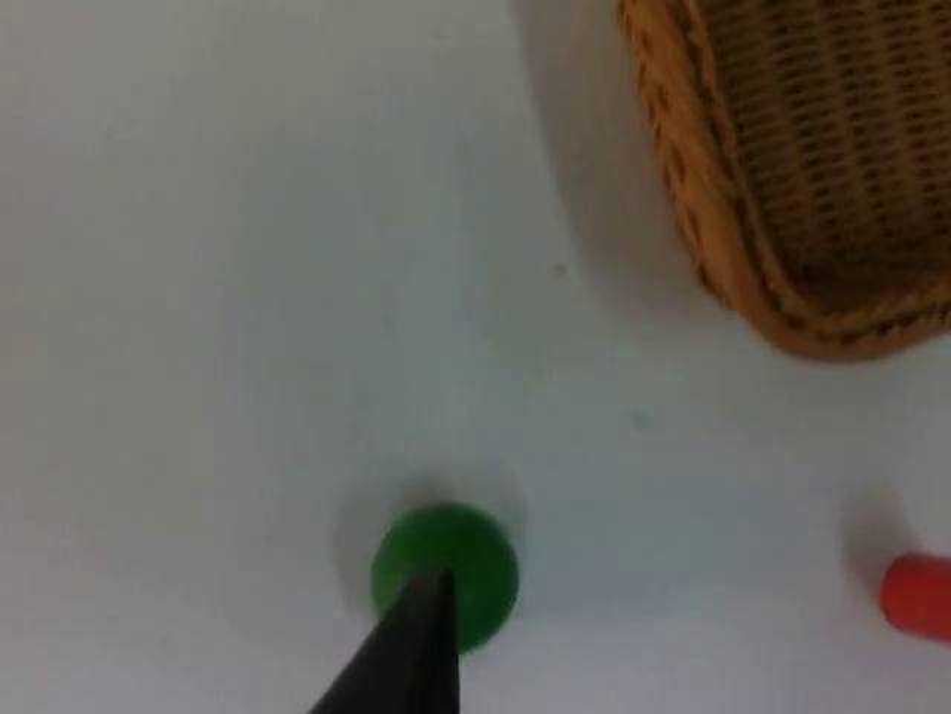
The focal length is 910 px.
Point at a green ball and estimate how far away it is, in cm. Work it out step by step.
Pixel: (443, 536)
Endpoints: (384, 541), (513, 602)
Size in the image = √((513 - 384)² + (602 - 541)²) = 143 px
Actual size ≈ 4.2 cm
Depth = focal length · actual size / size in the image = 910 · 4.2 / 143 = 26.7 cm
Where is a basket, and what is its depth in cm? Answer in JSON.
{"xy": [800, 112], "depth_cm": 33.2}
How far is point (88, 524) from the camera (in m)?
0.276
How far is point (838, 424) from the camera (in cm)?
34.8
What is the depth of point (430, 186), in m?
0.321
